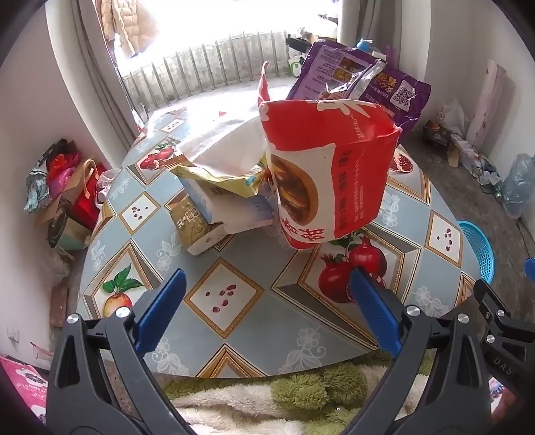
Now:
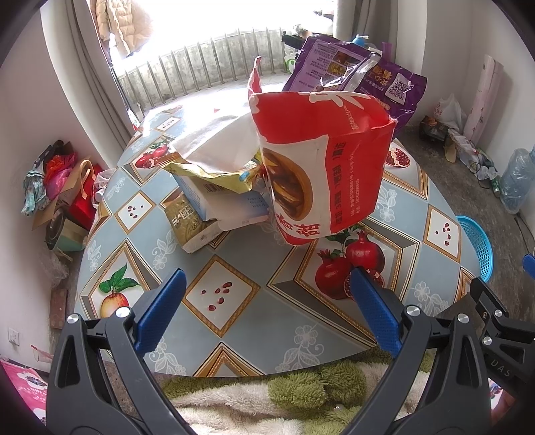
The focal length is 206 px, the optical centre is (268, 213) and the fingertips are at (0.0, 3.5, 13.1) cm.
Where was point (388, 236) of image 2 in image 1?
[390, 241]
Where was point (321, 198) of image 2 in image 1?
[327, 203]
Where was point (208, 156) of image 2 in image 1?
[214, 160]
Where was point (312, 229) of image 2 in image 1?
[317, 233]
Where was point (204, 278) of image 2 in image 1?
[208, 280]
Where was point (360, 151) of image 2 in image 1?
[365, 159]
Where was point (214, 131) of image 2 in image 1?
[221, 134]
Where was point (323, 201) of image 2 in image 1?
[328, 207]
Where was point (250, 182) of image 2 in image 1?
[256, 187]
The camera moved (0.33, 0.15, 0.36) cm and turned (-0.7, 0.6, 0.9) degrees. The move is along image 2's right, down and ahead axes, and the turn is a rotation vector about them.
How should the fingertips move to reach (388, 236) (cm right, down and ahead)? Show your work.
Match in image 1: (390, 241)
Lens distortion: too large to triangulate
Depth ≈ 23.4 cm
Right of the camera ≈ 15.5 cm
Down from the camera ≈ 3.0 cm
From the fingertips = (right, down, depth) − fingertips = (15.5, 3.0, 23.4) − (0.0, 3.5, 13.1) = (15.5, -0.5, 10.3) cm
Would the fingertips close on that exact spot? no
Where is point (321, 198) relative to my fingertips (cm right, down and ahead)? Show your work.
Match in image 1: (327, 203)
Lens distortion: small
Corrected for the turn = (327, 203) rotated by (0.7, -0.6, -0.9) degrees = (325, 200)
Disparity in x = 325 − 321 = 4 px, too small to triangulate
Depth ≈ 14.5 cm
Right of the camera = (x − centre x) × depth / focal length = (321 − 268) × 14.5 / 206 = 3.7 cm
Down from the camera = (y − centre y) × depth / focal length = (198 − 213) × 14.5 / 206 = -1.1 cm
From the fingertips = (right, down, depth) − fingertips = (3.7, -1.1, 14.5) − (0.0, 3.5, 13.1) = (3.7, -4.6, 1.4) cm
Would the fingertips close on that exact spot? no
